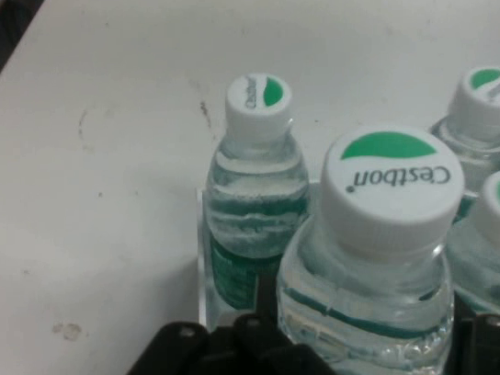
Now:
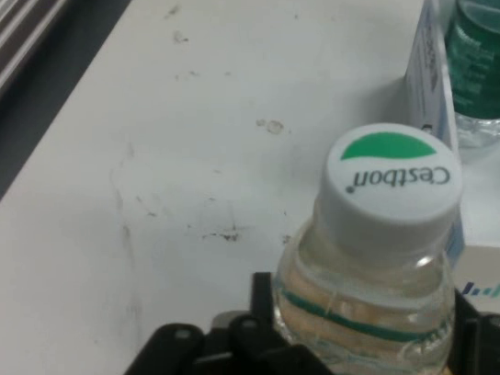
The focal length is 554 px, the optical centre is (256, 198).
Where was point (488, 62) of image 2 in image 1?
[244, 275]
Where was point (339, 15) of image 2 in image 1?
[144, 188]
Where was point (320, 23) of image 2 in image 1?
[124, 200]
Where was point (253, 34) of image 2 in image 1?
[55, 220]
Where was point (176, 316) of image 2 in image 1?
out of view
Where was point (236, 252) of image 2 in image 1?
out of view
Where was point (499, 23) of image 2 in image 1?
[242, 247]
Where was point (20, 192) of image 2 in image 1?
out of view
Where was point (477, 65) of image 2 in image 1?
[236, 278]
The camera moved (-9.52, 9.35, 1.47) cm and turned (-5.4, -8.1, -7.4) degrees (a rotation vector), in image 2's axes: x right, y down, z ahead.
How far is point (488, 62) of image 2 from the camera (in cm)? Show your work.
Same point in image 1: (244, 275)
Lens distortion: small
With the camera's turn undone = (244, 275) rotated by (5.4, 8.1, 7.4) degrees = (316, 226)
Shift in x = 316 − 488 = -172 px
Pixels from centre = 316 − 256 = 60 px
Depth = (focal length × move right − pixels from centre × move ahead) ÷ shift = (554 × (-9.52) − 60 × 1.47) ÷ (-172) = (-5274.08 − 88.2) ÷ (-172) = -5362.28 ÷ (-172) = 31.2 cm
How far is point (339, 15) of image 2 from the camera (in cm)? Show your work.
Same point in image 1: (144, 188)
Lens distortion: small
With the camera's turn undone = (144, 188) rotated by (5.4, 8.1, 7.4) degrees = (229, 127)
Shift in y = 127 − 15 = 112 px
Pixels from centre = 127 − 198 = -71 px
Depth = (focal length × move down − pixels from centre × move ahead) ÷ shift = (554 × 9.35 − (-71) × 1.47) ÷ 112 = (5179.9 − (-104.37)) ÷ 112 = 5284.27 ÷ 112 = 47.2 cm
